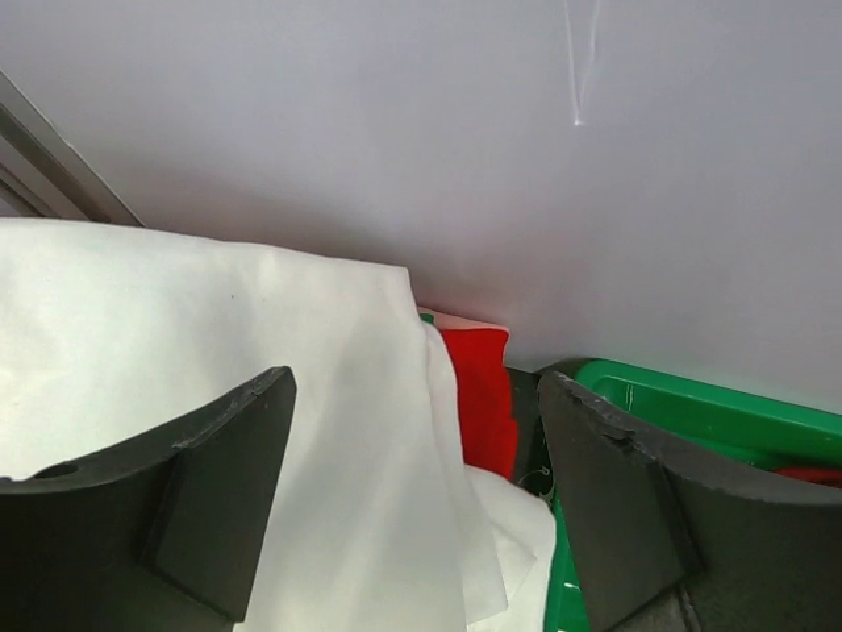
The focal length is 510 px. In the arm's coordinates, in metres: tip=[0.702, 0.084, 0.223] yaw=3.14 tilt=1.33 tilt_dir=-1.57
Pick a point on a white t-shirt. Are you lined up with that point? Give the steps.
White t-shirt: pixel (198, 310)
Where the gripper would land if lowered straight down: (418, 422)
Error right in the image ~ -0.078 m
Error up in the image ~ 0.034 m
Image right, in the arm's axes = (cos(yaw), sin(yaw)) = (cos(3.14), sin(3.14)) = (-1.000, 0.002)
Image up, in the arm's axes = (-sin(yaw), cos(yaw)) = (-0.002, -1.000)
Move = error right * image right + error up * image up = -0.078 * (-1.000, 0.002) + 0.034 * (-0.002, -1.000) = (0.078, -0.034) m
New position = tip + move = (0.702, 0.084) + (0.078, -0.034) = (0.780, 0.050) m
Length of the move = sqrt(0.078**2 + (-0.034)**2) = 0.085 m
Lined up (within 0.02 m)? 0.085 >= 0.02, so no
